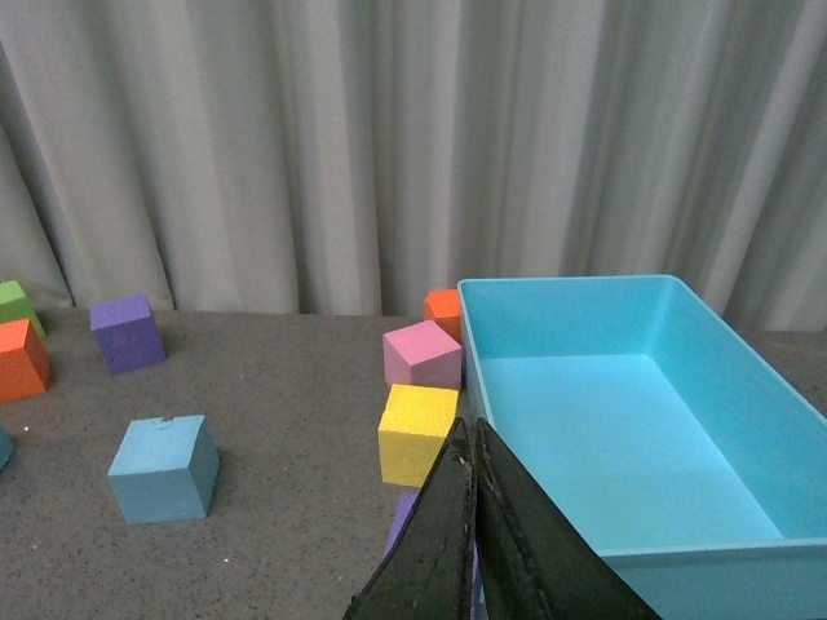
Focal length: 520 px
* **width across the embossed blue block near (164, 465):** 8.6 centimetres
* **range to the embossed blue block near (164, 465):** 37.8 centimetres
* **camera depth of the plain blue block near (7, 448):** 46.7 centimetres
